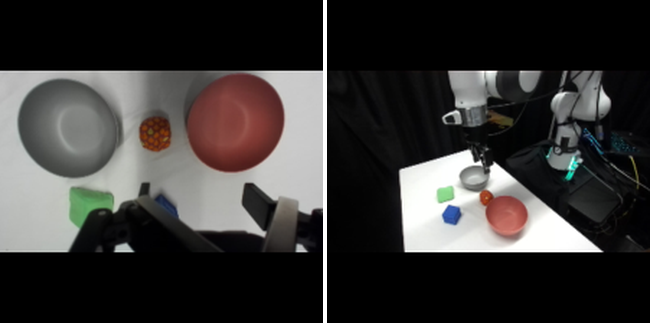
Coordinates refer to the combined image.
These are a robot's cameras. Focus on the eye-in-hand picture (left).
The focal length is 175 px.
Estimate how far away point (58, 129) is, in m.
0.361
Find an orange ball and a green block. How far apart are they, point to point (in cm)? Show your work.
Orange ball: at (155, 133), depth ≈ 31.8 cm
Green block: at (90, 202), depth ≈ 36.3 cm
Offset in the image plane ≈ 19.3 cm
Depth offset = 36.3 − 31.8 = 4.5 cm
Total distance = √(offset in the image plane² + depth offset²) = √(19.3² + 4.5²) = 19.8 cm
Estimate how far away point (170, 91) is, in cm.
35.3
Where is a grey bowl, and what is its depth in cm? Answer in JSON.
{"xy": [66, 127], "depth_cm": 36.3}
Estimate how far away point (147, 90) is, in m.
0.352
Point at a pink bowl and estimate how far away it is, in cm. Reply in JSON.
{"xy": [234, 121], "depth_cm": 36.5}
